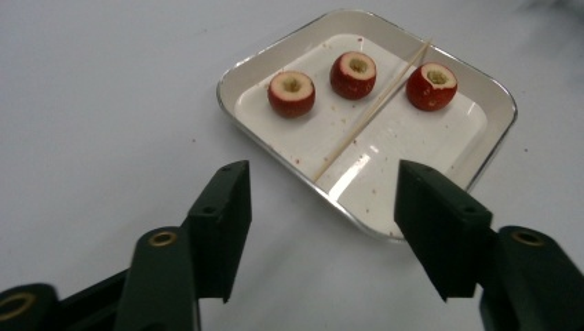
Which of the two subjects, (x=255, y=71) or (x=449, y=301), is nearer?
(x=449, y=301)

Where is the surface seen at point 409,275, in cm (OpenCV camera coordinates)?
(5.7, 5.3, 14.5)

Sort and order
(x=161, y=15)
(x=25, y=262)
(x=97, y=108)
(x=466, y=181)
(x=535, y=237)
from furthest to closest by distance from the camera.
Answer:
(x=161, y=15), (x=97, y=108), (x=466, y=181), (x=25, y=262), (x=535, y=237)

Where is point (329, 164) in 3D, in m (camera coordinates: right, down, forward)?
(0.022, -0.001, 0.172)

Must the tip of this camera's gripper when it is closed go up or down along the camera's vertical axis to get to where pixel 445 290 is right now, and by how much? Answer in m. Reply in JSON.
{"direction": "down", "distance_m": 0.024}

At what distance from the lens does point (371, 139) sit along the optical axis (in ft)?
0.61

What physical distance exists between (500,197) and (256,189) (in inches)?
5.54

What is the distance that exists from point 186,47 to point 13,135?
0.399ft

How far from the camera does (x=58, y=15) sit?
23.7 centimetres

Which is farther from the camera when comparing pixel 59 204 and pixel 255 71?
pixel 255 71

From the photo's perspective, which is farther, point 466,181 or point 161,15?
point 161,15

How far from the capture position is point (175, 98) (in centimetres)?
19.7

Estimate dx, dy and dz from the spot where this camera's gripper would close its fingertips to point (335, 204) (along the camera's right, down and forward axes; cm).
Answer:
(1.1, 1.1, 2.8)

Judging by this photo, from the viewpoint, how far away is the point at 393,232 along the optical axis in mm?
153

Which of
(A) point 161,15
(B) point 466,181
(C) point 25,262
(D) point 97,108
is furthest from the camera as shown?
(A) point 161,15

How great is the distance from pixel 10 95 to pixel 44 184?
7.9cm

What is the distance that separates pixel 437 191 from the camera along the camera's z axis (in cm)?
8.1

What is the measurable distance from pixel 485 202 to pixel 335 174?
88 millimetres

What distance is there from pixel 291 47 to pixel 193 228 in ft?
0.58

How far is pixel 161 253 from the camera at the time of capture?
0.06m

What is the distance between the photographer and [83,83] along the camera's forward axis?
19.9 centimetres

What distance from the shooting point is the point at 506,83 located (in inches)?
9.01

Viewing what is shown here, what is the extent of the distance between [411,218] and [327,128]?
0.10 m

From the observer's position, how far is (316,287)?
139mm

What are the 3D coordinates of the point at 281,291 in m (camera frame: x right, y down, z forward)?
(-0.005, 0.058, 0.137)

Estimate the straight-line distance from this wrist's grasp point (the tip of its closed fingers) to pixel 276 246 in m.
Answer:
0.05

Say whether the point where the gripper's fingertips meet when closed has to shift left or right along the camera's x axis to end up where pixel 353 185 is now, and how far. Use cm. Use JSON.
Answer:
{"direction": "right", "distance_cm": 2.4}
